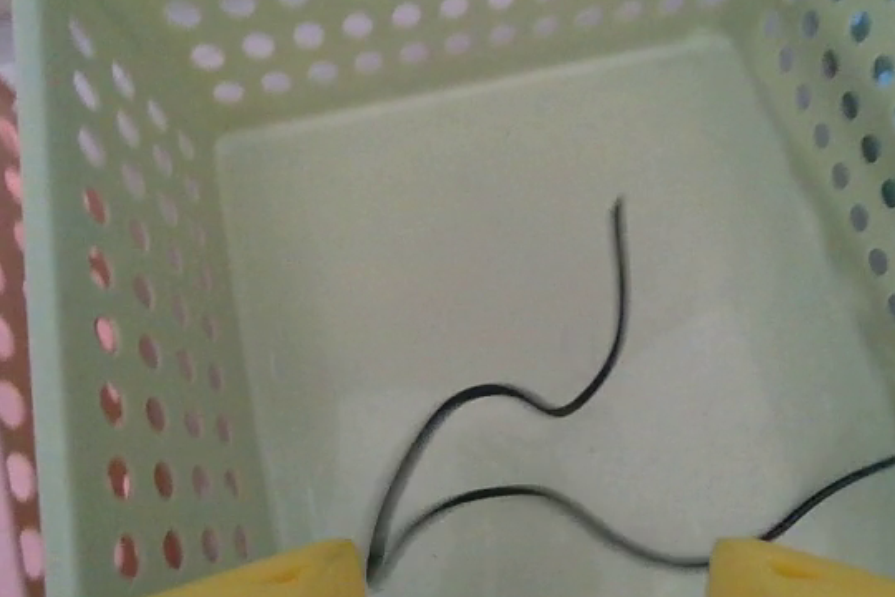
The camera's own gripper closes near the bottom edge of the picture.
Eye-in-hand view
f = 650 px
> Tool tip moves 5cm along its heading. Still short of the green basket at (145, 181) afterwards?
yes
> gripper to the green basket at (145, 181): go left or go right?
Left for the green basket at (145, 181).
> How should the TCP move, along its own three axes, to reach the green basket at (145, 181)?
The gripper should go 9.6cm to the left, 3.5cm up and 9.0cm forward.
